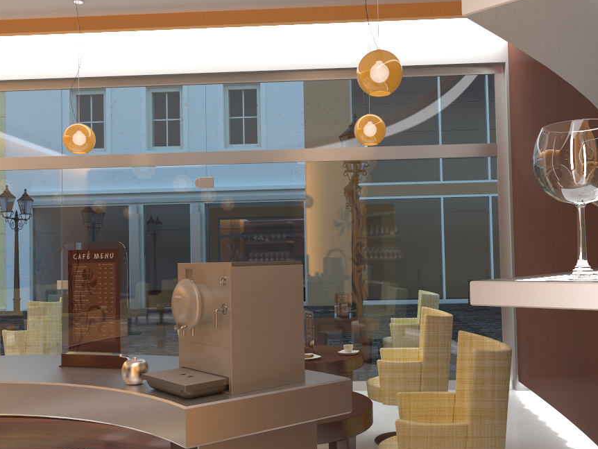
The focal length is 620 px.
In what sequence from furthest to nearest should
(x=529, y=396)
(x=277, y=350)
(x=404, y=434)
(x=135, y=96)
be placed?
(x=135, y=96) > (x=529, y=396) > (x=404, y=434) > (x=277, y=350)

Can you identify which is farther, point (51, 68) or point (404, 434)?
point (51, 68)

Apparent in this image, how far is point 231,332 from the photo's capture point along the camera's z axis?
158 cm

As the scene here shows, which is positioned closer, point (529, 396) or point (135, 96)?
point (529, 396)

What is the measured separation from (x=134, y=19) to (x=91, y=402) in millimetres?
5527

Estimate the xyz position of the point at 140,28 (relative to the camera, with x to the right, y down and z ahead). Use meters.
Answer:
(-1.64, -2.03, 6.48)

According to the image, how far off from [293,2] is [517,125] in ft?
8.50

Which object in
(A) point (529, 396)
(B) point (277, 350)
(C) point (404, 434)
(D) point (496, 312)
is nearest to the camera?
(B) point (277, 350)

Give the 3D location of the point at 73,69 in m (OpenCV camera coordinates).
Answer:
(-2.50, -1.73, 6.96)

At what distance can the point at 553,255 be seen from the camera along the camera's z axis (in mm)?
5170

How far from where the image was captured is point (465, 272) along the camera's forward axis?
6575mm

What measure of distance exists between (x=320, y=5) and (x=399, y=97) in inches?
50.7

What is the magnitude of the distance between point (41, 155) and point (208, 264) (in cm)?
604

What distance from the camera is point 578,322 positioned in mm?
4573

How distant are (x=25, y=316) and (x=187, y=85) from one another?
10.4ft

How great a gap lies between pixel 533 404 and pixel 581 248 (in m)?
5.51

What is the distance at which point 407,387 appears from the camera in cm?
444

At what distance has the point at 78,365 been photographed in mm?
2075

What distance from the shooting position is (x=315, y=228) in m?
6.73

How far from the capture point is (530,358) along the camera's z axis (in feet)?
19.5

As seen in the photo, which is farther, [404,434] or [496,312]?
[496,312]

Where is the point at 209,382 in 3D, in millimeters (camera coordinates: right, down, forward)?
(-225, 398, 1553)

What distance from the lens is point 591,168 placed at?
2.67 ft
